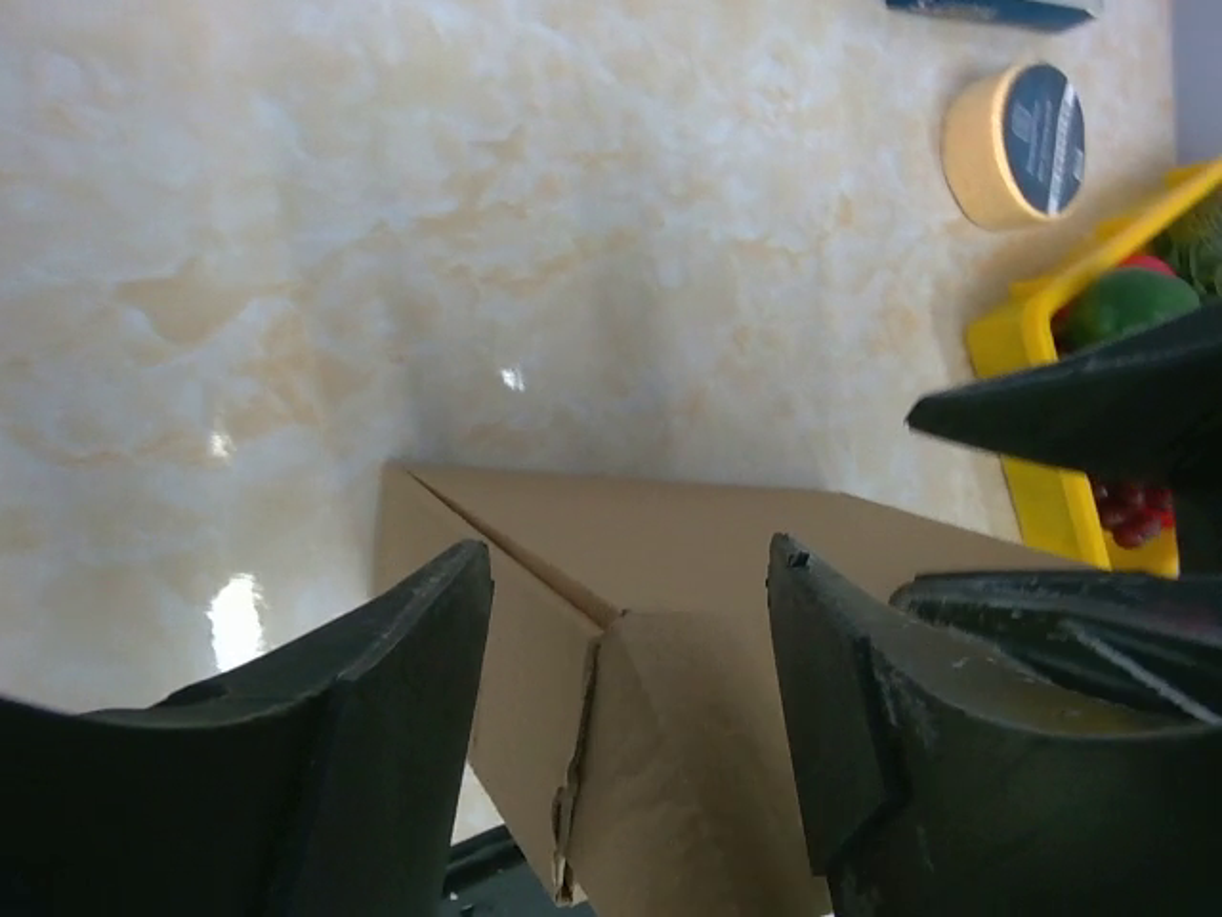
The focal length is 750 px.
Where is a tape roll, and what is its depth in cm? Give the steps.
Location: (1016, 128)
Opposite edges: (1002, 75), (1027, 224)
Apparent size = √((1027 − 1002)² + (224 − 75)²) = 151 px
True size ≈ 9.3 cm
Depth = focal length × true size / apparent size = 750 × 9.3 / 151 = 46.2 cm
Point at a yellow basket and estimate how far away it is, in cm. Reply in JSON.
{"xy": [1012, 339], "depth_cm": 47.0}
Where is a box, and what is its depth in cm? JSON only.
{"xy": [631, 749], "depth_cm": 14.5}
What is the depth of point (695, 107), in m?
0.382
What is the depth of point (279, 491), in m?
0.288
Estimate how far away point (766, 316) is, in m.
0.412
